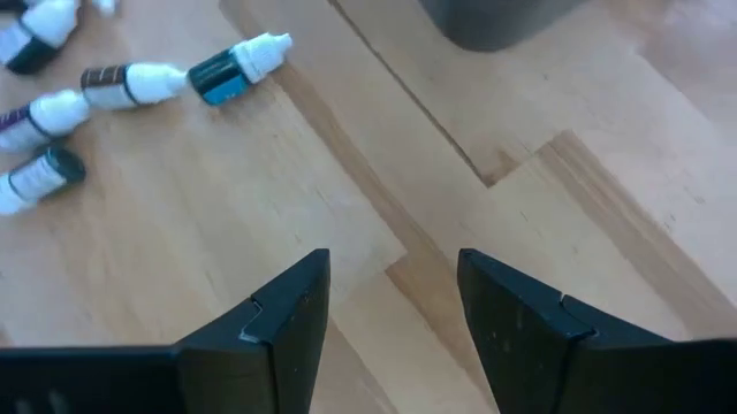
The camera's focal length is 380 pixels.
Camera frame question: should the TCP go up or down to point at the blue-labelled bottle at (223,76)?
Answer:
up
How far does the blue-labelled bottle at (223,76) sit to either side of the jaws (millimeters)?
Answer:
left 73
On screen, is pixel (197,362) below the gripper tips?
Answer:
yes
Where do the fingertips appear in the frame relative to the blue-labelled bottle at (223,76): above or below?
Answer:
below
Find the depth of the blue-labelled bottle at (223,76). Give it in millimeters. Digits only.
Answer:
163
